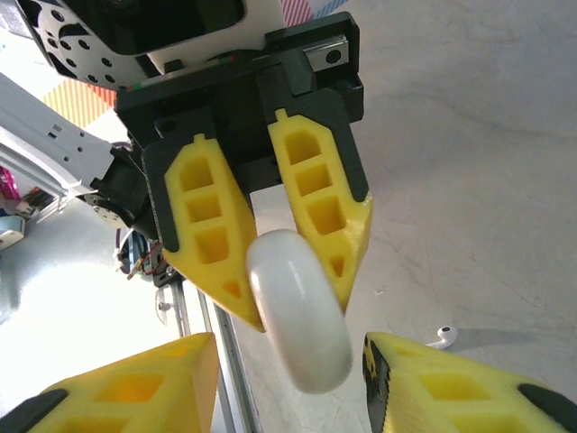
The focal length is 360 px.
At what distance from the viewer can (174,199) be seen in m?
0.112

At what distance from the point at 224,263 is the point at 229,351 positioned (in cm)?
31.7

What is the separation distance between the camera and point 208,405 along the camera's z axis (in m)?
0.082

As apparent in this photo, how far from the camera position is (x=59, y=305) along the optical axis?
0.580 meters

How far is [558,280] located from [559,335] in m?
0.044

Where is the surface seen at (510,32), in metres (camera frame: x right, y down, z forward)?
(0.285, -0.233, 0.441)

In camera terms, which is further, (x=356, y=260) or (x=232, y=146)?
(x=232, y=146)

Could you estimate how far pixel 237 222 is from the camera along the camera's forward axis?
4.37 inches

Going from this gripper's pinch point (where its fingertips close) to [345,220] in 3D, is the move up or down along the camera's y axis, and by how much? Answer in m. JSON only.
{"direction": "up", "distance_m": 0.034}

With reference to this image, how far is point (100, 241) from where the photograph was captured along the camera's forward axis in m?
0.617

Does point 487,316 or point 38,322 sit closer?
point 487,316

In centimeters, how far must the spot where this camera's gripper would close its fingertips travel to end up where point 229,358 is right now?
32.3

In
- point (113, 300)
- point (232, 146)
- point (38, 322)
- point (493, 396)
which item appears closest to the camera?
point (493, 396)

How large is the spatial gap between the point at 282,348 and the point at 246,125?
0.088 metres

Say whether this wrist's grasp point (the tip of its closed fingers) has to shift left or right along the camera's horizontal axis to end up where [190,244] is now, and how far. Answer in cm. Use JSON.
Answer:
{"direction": "left", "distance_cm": 3.0}

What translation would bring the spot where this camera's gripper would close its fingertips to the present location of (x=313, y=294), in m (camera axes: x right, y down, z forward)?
(0.006, -0.016, -0.005)

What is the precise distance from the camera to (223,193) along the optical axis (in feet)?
0.368

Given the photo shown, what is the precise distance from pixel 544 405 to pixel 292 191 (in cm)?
7.7

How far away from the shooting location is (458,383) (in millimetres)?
69

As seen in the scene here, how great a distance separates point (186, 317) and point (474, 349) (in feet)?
1.055

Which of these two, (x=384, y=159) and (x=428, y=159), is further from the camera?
(x=384, y=159)

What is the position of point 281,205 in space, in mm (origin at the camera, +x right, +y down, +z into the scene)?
(-3, -16, 467)

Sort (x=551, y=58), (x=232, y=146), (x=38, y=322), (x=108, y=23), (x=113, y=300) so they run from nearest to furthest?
(x=108, y=23)
(x=232, y=146)
(x=551, y=58)
(x=113, y=300)
(x=38, y=322)

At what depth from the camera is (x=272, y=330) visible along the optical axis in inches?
3.49

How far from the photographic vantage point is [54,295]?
0.598m

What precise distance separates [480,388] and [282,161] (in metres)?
0.077

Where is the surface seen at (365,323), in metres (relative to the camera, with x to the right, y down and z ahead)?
(0.078, 0.102, 0.341)
